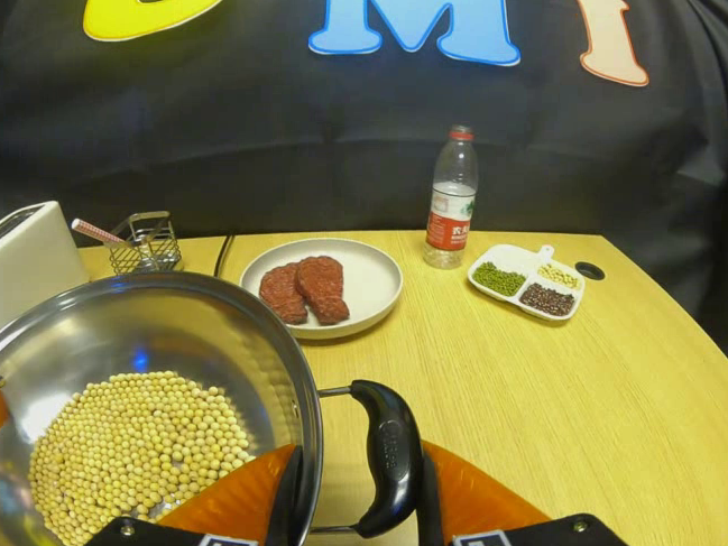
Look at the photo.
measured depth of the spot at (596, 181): 59.6 cm
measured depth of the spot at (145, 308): 21.9 cm
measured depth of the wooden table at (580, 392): 31.4 cm
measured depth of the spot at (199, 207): 58.8 cm
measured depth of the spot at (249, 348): 19.1 cm
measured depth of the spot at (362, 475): 24.3 cm
